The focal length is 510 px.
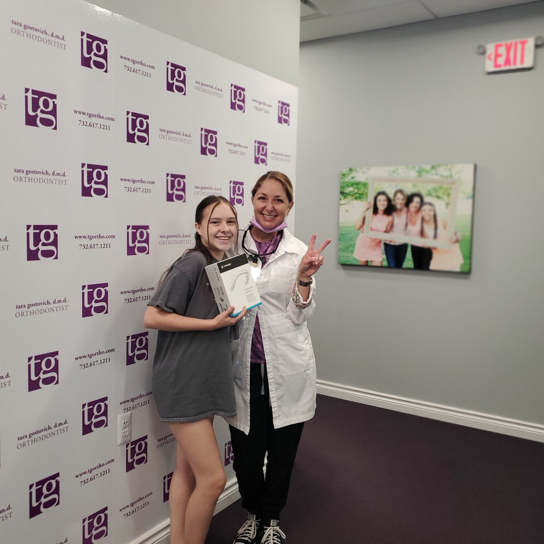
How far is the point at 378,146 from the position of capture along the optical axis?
4.14 meters

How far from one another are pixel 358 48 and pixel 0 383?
12.0ft

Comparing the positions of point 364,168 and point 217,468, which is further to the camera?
point 364,168

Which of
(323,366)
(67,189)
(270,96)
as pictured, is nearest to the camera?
(67,189)

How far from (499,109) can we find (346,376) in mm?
2405

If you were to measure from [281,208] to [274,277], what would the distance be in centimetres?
30

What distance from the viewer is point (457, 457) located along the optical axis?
333cm

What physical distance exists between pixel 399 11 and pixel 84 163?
2.84 m

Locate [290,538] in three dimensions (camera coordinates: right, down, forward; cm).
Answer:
(9, 128, 245)

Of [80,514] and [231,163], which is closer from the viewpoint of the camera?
[80,514]

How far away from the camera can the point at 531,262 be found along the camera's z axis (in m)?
3.59

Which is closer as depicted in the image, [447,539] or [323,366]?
[447,539]

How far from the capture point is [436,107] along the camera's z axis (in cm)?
386

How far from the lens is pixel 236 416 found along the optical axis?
225 centimetres

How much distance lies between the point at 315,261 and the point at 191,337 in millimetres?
581

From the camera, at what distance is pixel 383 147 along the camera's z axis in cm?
412

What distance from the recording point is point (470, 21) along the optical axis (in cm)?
367

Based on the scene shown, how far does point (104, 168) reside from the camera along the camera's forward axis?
76.8 inches

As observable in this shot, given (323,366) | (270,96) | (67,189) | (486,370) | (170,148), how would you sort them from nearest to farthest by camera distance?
1. (67,189)
2. (170,148)
3. (270,96)
4. (486,370)
5. (323,366)

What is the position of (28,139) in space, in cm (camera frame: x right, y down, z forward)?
(-81, -44, 169)

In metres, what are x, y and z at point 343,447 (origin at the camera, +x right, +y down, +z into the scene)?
(0.48, 1.19, 3.45)

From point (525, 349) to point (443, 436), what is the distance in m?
0.85

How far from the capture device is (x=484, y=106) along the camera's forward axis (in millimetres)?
3678
